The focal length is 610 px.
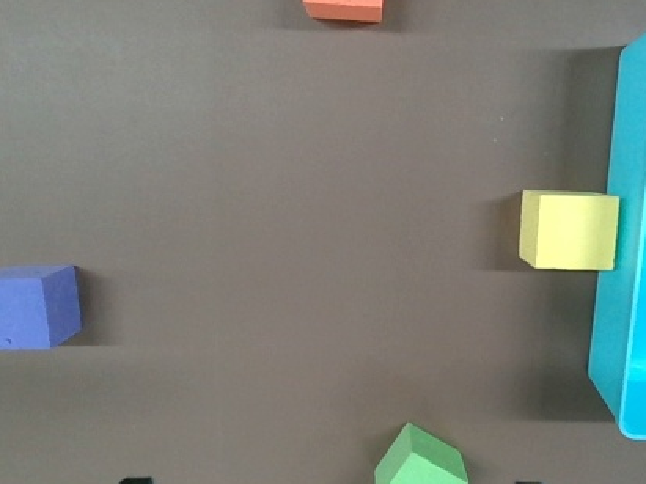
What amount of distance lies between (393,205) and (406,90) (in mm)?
99

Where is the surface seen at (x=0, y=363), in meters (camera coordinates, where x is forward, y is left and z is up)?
(0.589, 0.300, -0.115)

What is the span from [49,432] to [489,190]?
1.550 ft

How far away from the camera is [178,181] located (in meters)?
0.550

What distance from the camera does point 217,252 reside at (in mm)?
556

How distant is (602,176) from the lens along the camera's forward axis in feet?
1.706

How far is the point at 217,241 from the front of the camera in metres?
0.555

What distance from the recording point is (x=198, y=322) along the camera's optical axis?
1.864ft

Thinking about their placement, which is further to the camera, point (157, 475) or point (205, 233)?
point (157, 475)

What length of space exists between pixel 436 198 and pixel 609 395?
0.222 meters

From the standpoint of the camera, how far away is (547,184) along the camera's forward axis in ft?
1.723

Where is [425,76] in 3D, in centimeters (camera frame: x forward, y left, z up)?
(52.0, -8.8, 14.1)

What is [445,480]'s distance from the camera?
0.511 m

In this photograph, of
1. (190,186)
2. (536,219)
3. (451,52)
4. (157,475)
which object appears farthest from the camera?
(157,475)

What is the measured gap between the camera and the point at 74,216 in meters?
0.561

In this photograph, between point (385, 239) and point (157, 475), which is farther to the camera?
point (157, 475)

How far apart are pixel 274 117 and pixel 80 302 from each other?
0.803ft

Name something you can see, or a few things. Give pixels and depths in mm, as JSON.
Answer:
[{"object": "green cube", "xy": [418, 480], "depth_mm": 515}]
